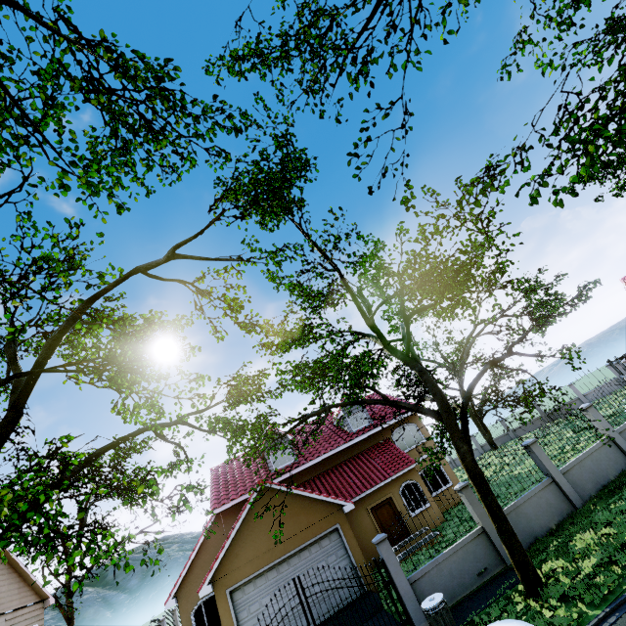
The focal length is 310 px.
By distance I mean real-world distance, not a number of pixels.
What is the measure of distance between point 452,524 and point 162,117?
21292mm

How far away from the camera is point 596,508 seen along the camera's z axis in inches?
424

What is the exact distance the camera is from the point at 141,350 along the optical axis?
8.88 m

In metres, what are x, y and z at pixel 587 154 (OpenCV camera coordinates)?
(3.48, -2.02, 3.97)

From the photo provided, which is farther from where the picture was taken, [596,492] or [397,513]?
[397,513]

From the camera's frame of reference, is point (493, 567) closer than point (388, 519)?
Yes

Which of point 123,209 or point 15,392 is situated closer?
point 123,209

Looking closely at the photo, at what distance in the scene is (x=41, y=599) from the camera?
57.5 ft

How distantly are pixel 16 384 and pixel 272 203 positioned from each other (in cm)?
921

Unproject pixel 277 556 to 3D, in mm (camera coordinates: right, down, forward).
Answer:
(-1515, 10314, 13281)

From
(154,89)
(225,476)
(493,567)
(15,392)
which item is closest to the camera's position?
(154,89)

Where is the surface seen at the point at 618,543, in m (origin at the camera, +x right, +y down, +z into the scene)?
(8.09, 6.10, 8.29)

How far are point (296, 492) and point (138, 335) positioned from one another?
33.6 feet

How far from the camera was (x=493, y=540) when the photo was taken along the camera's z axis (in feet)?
35.1

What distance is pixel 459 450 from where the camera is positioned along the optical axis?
9.80 metres

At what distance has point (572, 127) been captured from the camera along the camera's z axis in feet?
16.2

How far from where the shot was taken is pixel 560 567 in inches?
347

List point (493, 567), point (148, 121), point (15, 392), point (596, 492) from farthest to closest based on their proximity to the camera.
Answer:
point (596, 492), point (493, 567), point (15, 392), point (148, 121)

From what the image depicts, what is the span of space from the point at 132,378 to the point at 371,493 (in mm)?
15465

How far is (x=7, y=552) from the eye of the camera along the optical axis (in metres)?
16.0

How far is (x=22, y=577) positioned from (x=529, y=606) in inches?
936

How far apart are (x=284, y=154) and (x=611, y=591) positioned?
14323 mm

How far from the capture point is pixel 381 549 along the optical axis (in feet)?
33.6
